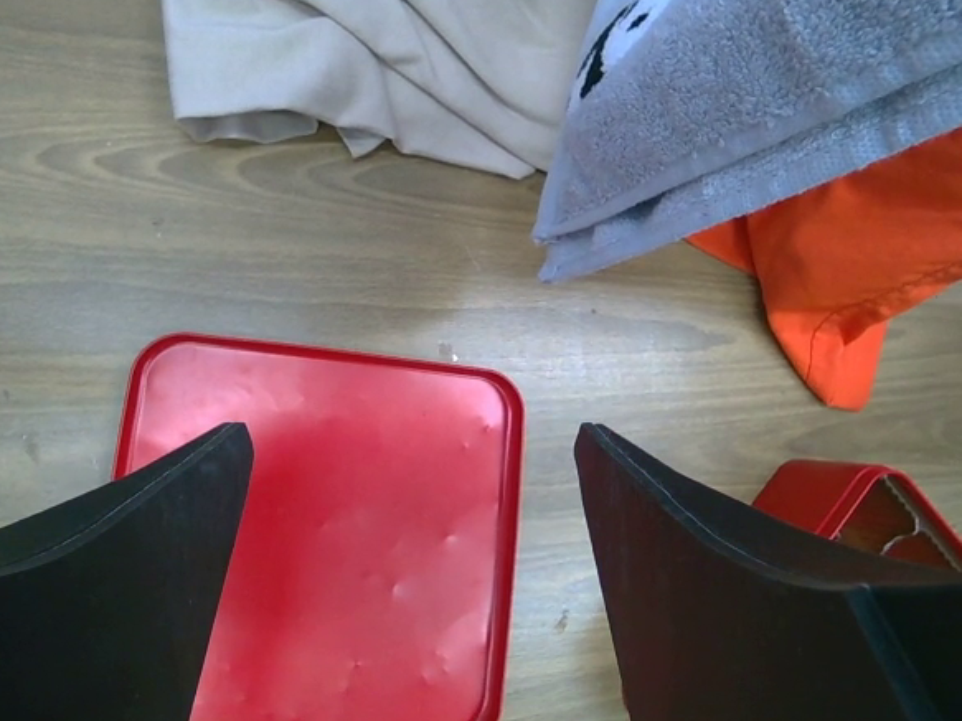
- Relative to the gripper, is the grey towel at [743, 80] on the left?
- No.
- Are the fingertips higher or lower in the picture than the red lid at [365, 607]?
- The fingertips are higher in the picture.
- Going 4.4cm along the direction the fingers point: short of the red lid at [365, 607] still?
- No.
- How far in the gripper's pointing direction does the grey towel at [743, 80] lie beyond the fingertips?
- 5.9cm or so.
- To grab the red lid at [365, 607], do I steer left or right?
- Left.
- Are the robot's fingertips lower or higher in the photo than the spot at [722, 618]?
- In the photo, the robot's fingertips appear higher than the spot at [722, 618].
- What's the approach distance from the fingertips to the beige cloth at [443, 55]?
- That'd be 24.2cm.
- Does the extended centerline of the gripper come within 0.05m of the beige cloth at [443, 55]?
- Yes.
